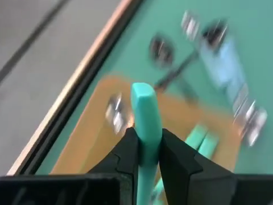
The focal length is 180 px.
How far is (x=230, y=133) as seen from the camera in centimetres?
22.6

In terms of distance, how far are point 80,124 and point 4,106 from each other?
1293 mm

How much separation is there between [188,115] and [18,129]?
1253mm

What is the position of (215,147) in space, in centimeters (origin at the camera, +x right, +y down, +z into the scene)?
(10.0, 5.8, 23.6)

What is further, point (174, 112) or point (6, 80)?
point (6, 80)

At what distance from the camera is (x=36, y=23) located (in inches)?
58.95

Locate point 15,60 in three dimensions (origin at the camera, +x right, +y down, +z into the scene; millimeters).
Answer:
(-924, -320, 1377)

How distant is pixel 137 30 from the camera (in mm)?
356

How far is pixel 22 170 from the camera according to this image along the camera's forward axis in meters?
0.261

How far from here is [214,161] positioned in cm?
23.1

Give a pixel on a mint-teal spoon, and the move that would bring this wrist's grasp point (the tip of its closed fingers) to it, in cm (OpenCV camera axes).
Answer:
(144,122), offset (-0.3, -1.1, -2.1)

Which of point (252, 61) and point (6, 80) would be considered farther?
point (6, 80)

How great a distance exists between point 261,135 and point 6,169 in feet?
4.289

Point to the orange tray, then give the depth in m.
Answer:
(91,131), 0.274 m

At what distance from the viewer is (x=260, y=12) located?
351mm

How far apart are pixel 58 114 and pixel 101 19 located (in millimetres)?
1362

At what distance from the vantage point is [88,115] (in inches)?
10.19

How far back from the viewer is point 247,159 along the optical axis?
0.861 ft

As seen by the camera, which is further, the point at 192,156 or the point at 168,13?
the point at 168,13
